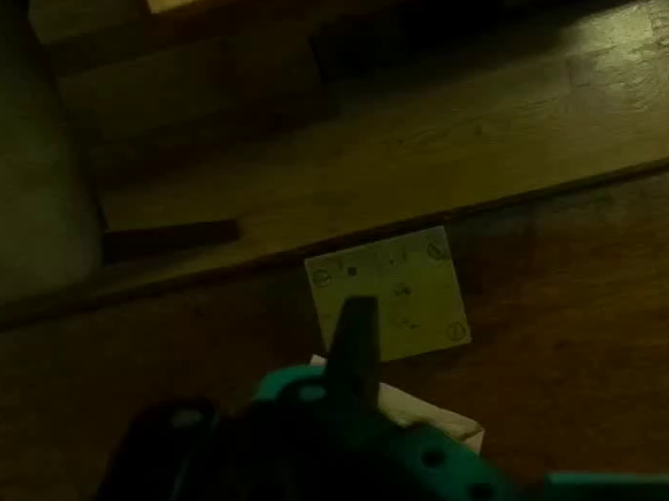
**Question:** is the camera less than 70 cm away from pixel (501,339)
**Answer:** Yep

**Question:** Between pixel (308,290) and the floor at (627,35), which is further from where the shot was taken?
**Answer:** The floor at (627,35)

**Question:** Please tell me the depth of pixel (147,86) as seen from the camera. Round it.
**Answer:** 78 cm

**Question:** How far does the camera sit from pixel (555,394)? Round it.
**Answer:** 37 cm

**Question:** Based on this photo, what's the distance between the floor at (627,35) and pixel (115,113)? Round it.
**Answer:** 54 cm

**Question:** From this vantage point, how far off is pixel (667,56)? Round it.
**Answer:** 67 cm

